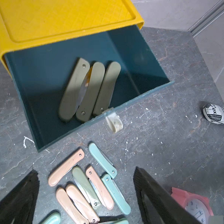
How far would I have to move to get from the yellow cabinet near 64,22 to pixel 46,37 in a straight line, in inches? ~1 in
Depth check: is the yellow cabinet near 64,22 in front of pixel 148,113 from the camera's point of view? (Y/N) Y
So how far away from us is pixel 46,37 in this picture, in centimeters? ~12 cm
